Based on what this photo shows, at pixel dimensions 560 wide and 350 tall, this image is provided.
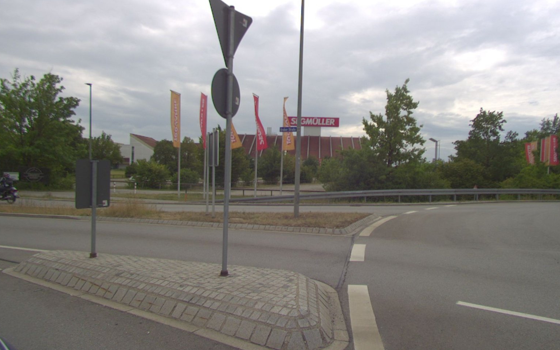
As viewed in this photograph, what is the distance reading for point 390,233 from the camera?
30.3 ft

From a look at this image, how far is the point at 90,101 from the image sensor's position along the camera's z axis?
93.1 feet

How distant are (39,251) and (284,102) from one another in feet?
73.4

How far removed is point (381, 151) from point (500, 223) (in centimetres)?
1812

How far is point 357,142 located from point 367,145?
208 inches

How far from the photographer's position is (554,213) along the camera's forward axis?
48.3ft

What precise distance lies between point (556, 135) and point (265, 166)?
4810cm

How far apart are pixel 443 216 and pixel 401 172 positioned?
1667 centimetres

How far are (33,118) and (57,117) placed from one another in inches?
71.7

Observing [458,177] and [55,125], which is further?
[458,177]

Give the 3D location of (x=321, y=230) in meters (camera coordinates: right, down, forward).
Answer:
(1.05, 1.36, 9.18)

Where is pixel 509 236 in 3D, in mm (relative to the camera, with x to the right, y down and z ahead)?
(5643, 1484, 8656)

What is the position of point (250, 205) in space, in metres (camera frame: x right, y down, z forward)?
(-1.53, 1.55, 18.99)

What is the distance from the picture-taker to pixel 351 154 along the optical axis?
29221 millimetres

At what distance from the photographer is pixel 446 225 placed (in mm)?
10889

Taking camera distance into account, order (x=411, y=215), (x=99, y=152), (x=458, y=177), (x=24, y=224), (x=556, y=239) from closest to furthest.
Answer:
(x=556, y=239) < (x=24, y=224) < (x=411, y=215) < (x=458, y=177) < (x=99, y=152)

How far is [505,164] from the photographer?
3654 centimetres

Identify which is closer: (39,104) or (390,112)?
(390,112)

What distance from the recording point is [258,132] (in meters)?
28.1

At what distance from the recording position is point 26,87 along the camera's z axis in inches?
1255

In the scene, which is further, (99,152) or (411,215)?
(99,152)

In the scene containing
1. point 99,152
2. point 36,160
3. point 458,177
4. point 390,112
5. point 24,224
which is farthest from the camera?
point 99,152

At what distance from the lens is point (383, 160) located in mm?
33325
